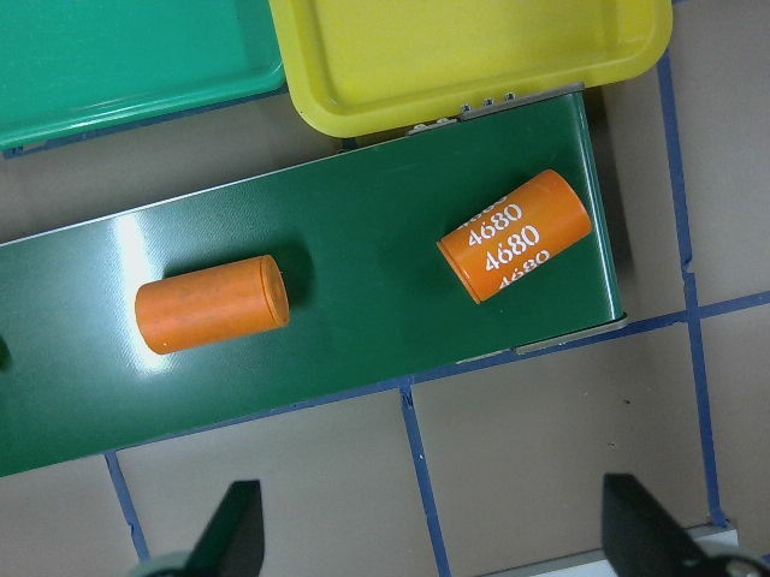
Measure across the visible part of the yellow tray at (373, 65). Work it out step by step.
Physical span ≈ 24.7 cm
Edges: (285, 68), (647, 68)
Apparent span = 647 - 285 = 362 px
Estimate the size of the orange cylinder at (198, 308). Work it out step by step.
Physical span ≈ 9.0 cm
Edges: (137, 323), (285, 288)
Apparent span = √((285 - 137)² + (323 - 288)²) = 152 px
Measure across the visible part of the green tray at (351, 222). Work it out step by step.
Physical span ≈ 14.9 cm
Edges: (263, 176), (319, 396)
Apparent span = √((319 - 263)² + (396 - 176)²) = 227 px
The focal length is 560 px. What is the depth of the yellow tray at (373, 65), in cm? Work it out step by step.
Depth = focal length · physical span / apparent span = 560 · 24.7 / 362 = 38.2 cm
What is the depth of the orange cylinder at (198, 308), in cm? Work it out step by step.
Depth = focal length · physical span / apparent span = 560 · 9.0 / 152 = 33.2 cm
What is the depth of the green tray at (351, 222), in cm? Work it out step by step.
Depth = focal length · physical span / apparent span = 560 · 14.9 / 227 = 36.8 cm
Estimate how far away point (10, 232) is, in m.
0.42
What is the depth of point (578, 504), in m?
0.48
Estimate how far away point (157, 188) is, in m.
0.42
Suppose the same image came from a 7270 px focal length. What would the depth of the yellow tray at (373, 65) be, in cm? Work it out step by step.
Depth = focal length · physical span / apparent span = 7270 · 24.7 / 362 = 496.0 cm
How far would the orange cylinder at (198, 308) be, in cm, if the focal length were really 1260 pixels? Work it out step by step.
Depth = focal length · physical span / apparent span = 1260 · 9.0 / 152 = 74.6 cm
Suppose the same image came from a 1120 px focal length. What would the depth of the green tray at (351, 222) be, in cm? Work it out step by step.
Depth = focal length · physical span / apparent span = 1120 · 14.9 / 227 = 73.5 cm
